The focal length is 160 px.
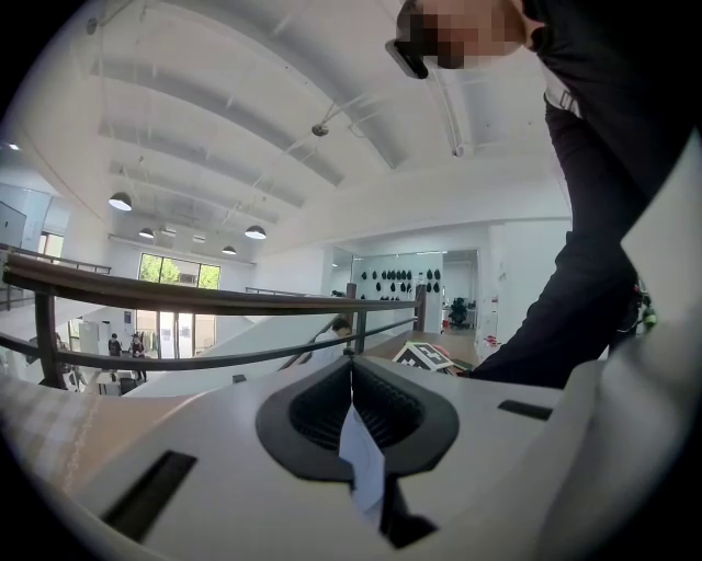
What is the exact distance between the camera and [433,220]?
2.404 metres

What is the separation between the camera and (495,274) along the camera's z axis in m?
2.733

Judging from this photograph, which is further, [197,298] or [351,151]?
[351,151]

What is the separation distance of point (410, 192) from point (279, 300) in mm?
2958

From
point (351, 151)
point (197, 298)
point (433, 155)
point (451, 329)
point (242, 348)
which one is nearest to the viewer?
point (197, 298)

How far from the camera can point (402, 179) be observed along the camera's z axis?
9.191ft

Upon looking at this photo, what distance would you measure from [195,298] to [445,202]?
9.961ft

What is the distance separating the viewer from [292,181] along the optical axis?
3.677 m

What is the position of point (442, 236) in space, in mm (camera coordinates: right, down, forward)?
(2263, -1003, 3679)

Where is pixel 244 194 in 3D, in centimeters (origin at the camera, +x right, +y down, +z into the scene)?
(-296.7, -233.1, 392.5)

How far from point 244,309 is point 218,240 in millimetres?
7123

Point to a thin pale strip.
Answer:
[362, 454]

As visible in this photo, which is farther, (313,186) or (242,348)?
(313,186)

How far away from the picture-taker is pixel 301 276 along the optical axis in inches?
185.07

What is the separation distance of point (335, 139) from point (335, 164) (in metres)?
0.702

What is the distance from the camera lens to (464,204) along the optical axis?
6.946 feet

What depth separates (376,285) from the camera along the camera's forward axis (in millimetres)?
5054

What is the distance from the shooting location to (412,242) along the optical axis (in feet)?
13.632
